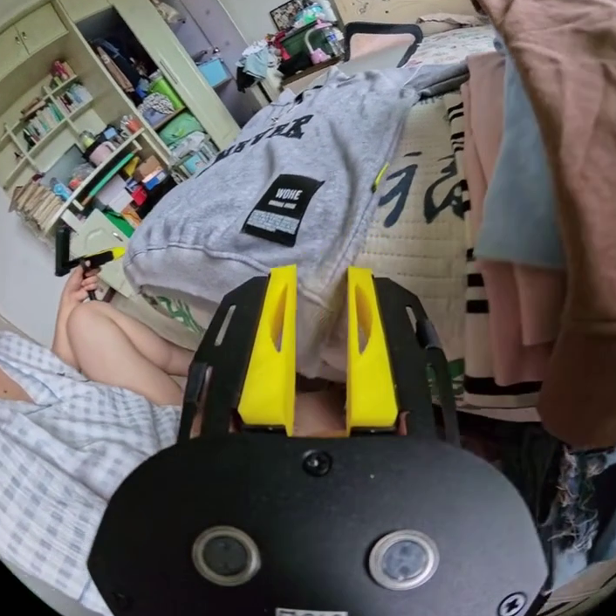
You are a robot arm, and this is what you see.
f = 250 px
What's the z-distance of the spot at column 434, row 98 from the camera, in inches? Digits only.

10.2

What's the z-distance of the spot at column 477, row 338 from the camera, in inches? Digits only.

5.8

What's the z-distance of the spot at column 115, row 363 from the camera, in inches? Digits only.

18.1

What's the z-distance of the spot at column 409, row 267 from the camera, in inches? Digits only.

6.9

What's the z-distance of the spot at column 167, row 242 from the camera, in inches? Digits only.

13.5

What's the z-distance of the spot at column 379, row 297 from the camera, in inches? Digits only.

3.8

